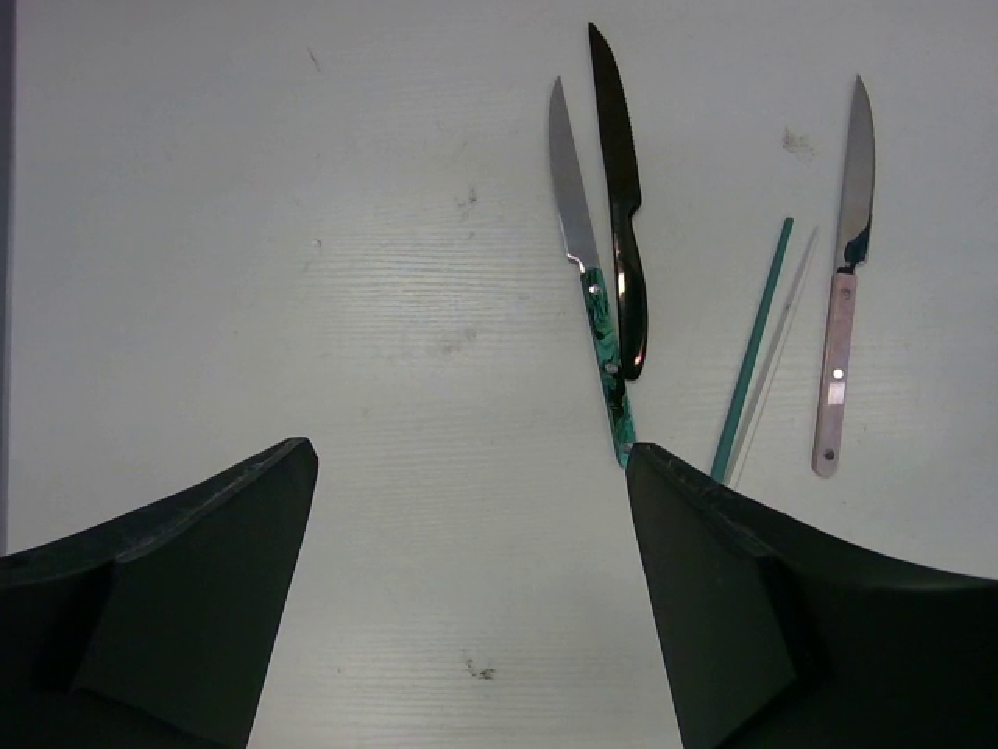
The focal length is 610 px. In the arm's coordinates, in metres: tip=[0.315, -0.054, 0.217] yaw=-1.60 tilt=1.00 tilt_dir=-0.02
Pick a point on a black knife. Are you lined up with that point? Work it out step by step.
Black knife: pixel (612, 105)
Spot straight below the gripper: (490, 454)
Gap right in the image ~ 0.071 m
Gap up in the image ~ 0.204 m
Image right, in the arm's axes = (cos(yaw), sin(yaw)) = (cos(-1.60), sin(-1.60)) = (-0.029, -1.000)
Image up, in the arm's axes = (-sin(yaw), cos(yaw)) = (1.000, -0.029)
Move = gap right * image right + gap up * image up = 0.071 * (-0.029, -1.000) + 0.204 * (1.000, -0.029) = (0.202, -0.077) m
Target = tip + move = (0.315, -0.054) + (0.202, -0.077) = (0.517, -0.131) m
Distance to move = sqrt(0.202**2 + (-0.077)**2) = 0.216 m
Lined up (within 0.02 m)? 0.216 >= 0.02, so no
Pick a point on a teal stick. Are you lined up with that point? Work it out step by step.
Teal stick: pixel (722, 456)
Spot straight below the gripper: (490, 454)
Gap right in the image ~ 0.131 m
Gap up in the image ~ 0.000 m
Image right, in the arm's axes = (cos(yaw), sin(yaw)) = (cos(-1.60), sin(-1.60)) = (-0.029, -1.000)
Image up, in the arm's axes = (-sin(yaw), cos(yaw)) = (1.000, -0.029)
Move = gap right * image right + gap up * image up = 0.131 * (-0.029, -1.000) + 0.000 * (1.000, -0.029) = (-0.004, -0.131) m
Target = tip + move = (0.315, -0.054) + (-0.004, -0.131) = (0.311, -0.185) m
Distance to move = sqrt((-0.004)**2 + (-0.131)**2) = 0.131 m
Lined up (within 0.02 m)? 0.131 >= 0.02, so no
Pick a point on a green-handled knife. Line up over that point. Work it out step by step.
Green-handled knife: pixel (569, 194)
Spot straight below the gripper: (490, 454)
Gap right in the image ~ 0.046 m
Gap up in the image ~ 0.151 m
Image right, in the arm's axes = (cos(yaw), sin(yaw)) = (cos(-1.60), sin(-1.60)) = (-0.029, -1.000)
Image up, in the arm's axes = (-sin(yaw), cos(yaw)) = (1.000, -0.029)
Move = gap right * image right + gap up * image up = 0.046 * (-0.029, -1.000) + 0.151 * (1.000, -0.029) = (0.150, -0.050) m
Target = tip + move = (0.315, -0.054) + (0.150, -0.050) = (0.465, -0.104) m
Distance to move = sqrt(0.150**2 + (-0.050)**2) = 0.158 m
Already lined up (within 0.02 m)? 0.158 >= 0.02, so no
